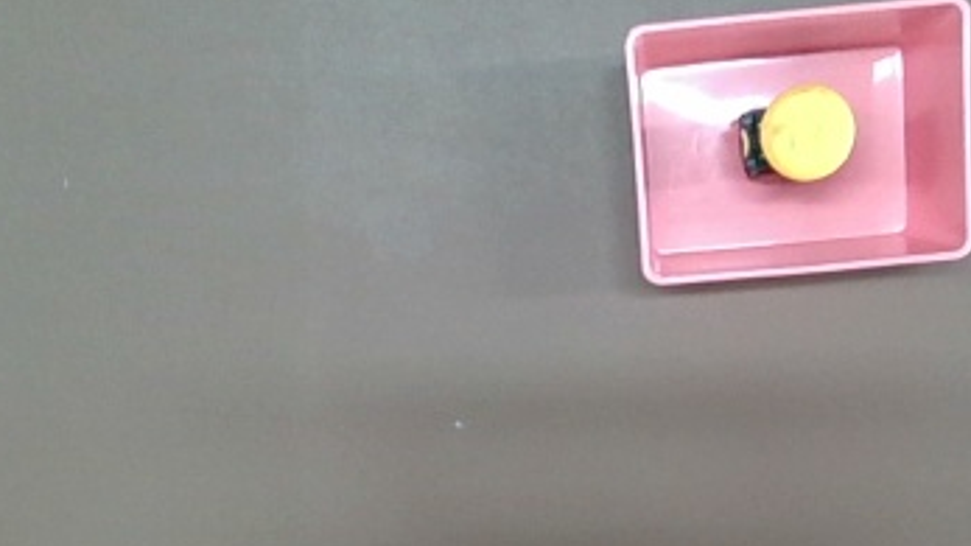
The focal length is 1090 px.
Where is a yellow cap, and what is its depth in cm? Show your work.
Location: (810, 121)
Edges: (759, 133), (854, 133)
Span in the image = 854 - 759 = 95 px
Physical span: about 4.0 cm
Distance from the camera = focal length * physical span / span in the image = 1090 * 4.0 / 95 = 45.9 cm
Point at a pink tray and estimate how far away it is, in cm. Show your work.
Location: (896, 205)
Edges: (637, 157), (969, 126)
Span in the image = sqrt((969 - 637)^2 + (157 - 126)^2) = 333 px
Physical span: about 15.2 cm
Distance from the camera = focal length * physical span / span in the image = 1090 * 15.2 / 333 = 49.8 cm
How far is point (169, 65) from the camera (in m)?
0.526
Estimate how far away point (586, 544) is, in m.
0.567
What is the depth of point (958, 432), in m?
0.552
